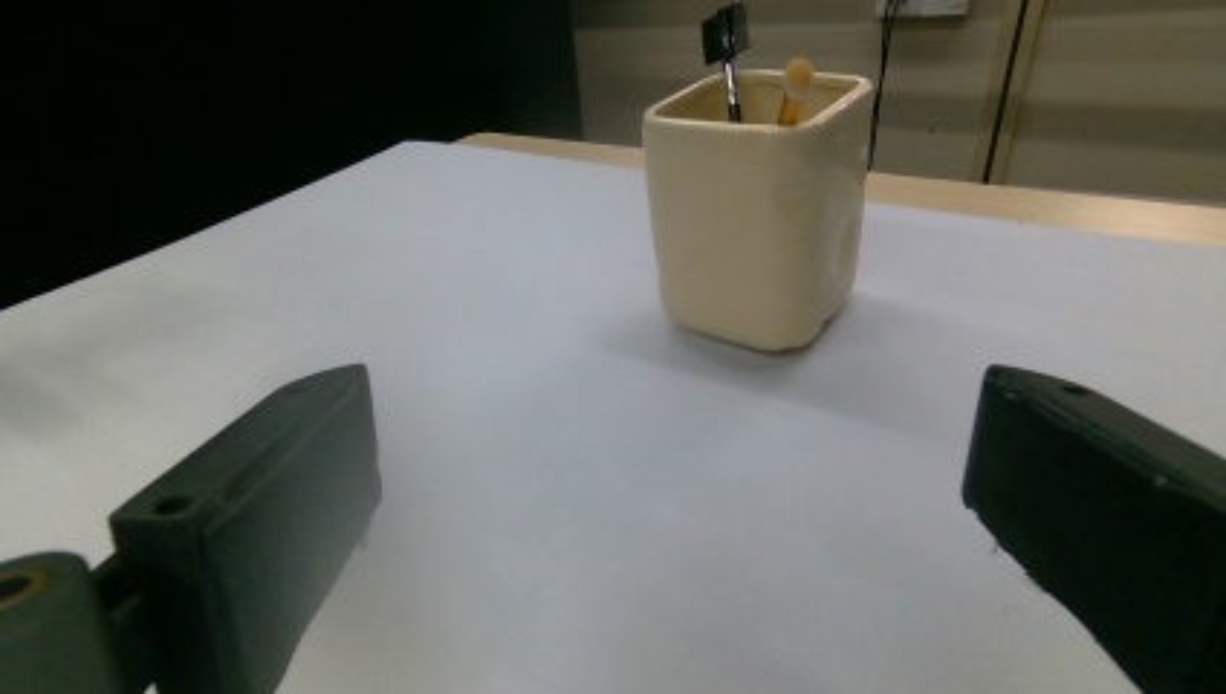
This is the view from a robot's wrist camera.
Operator: To be centred horizontally in the shot, must the orange-tipped stick at (x=799, y=76) move to the right or to the left?
(A) left
(B) right
Robot: A
Operator: Is the cream square cup at (x=756, y=180) more than 200 millimeters wide?
(A) Yes
(B) No
Robot: B
Operator: the spot where the orange-tipped stick at (x=799, y=76) is: what camera-relative move (left/right, up/down, forward/back) gets the cream square cup at (x=756, y=180) there?
(A) right by 8 millimeters, then up by 28 millimeters, then back by 32 millimeters
(B) right by 8 millimeters, then down by 28 millimeters, then back by 32 millimeters
Robot: A
